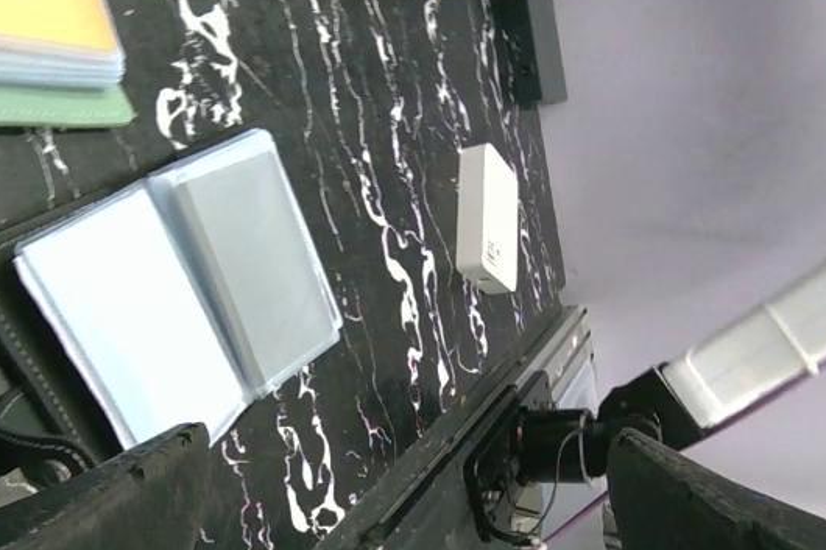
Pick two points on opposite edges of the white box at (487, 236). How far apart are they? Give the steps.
Actual size ≈ 11.4 cm
Edge pixels: (487, 144), (487, 292)
Apparent size = 292 - 144 = 148 px
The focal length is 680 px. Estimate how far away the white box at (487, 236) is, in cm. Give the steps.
Depth = focal length · actual size / apparent size = 680 · 11.4 / 148 = 52.4 cm
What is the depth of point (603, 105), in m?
0.723
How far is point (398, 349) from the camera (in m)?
0.416
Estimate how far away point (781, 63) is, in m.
0.643
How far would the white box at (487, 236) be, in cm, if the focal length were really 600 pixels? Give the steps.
Depth = focal length · actual size / apparent size = 600 · 11.4 / 148 = 46.2 cm
